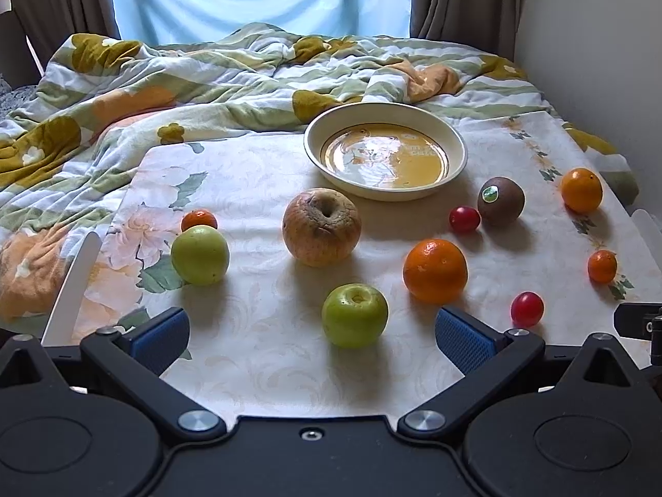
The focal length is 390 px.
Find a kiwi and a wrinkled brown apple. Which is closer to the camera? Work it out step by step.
Kiwi: pixel (501, 200), depth ≈ 36.0 cm
Wrinkled brown apple: pixel (321, 226), depth ≈ 31.6 cm
Compare the depths: 31.6 < 36.0
Answer: wrinkled brown apple
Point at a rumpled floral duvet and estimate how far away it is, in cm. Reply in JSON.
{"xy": [70, 131], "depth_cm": 86.4}
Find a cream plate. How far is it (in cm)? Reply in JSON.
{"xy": [385, 157], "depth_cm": 46.3}
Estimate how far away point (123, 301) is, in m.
0.329
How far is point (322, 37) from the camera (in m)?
1.352
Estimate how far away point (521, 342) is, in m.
0.086
